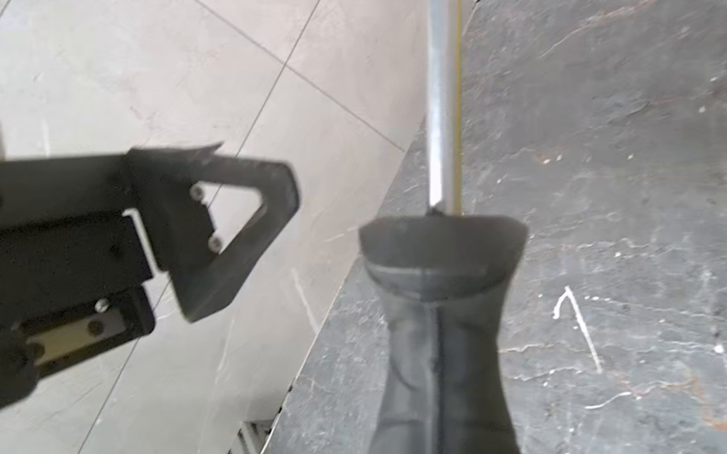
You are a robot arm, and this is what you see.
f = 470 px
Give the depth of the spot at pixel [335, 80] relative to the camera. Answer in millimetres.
693 mm
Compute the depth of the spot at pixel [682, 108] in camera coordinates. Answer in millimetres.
321 mm
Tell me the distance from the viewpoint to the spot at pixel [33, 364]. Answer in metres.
0.176 m
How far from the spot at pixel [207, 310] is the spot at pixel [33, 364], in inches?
2.0 in
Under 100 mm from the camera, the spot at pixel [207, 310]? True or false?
false
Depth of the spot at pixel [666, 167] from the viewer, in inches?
12.4 in
